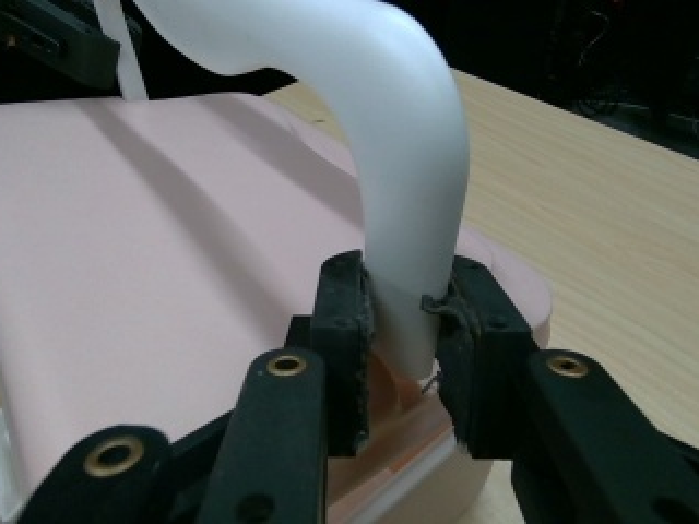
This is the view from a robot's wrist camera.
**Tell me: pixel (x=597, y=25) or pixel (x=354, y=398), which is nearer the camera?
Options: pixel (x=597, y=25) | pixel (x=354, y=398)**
pixel (x=354, y=398)

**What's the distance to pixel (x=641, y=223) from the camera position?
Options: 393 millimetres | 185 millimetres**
393 millimetres

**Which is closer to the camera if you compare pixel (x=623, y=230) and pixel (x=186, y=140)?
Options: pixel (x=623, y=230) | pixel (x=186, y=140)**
pixel (x=186, y=140)

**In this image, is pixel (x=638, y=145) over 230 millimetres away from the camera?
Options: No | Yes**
Yes

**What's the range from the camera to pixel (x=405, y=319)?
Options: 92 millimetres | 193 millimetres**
92 millimetres

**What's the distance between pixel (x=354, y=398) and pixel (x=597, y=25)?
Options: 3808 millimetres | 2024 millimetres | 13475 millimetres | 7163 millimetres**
2024 millimetres

